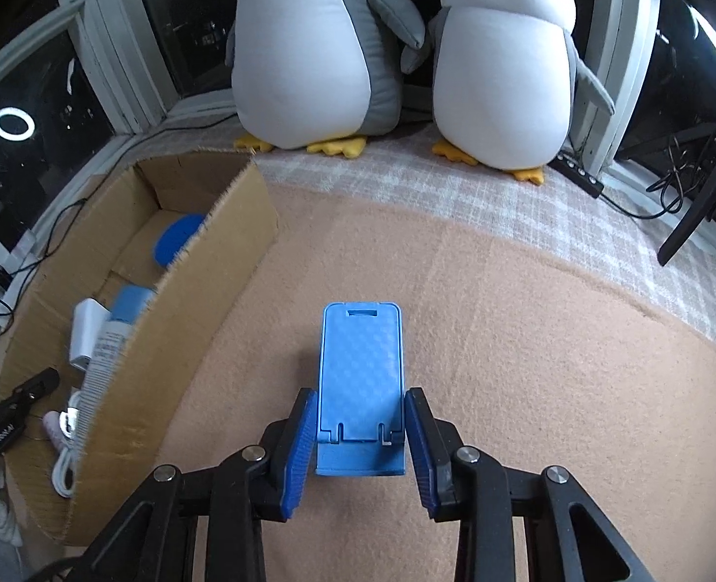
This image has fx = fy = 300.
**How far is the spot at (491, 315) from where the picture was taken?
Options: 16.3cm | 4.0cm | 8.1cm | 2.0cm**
16.3cm

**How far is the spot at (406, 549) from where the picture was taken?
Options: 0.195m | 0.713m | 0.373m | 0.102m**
0.102m

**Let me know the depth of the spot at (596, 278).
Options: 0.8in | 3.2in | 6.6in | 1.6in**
6.6in

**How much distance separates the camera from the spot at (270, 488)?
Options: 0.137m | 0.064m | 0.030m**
0.064m

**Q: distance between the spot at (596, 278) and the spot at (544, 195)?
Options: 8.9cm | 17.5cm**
8.9cm

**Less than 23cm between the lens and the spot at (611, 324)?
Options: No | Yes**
Yes

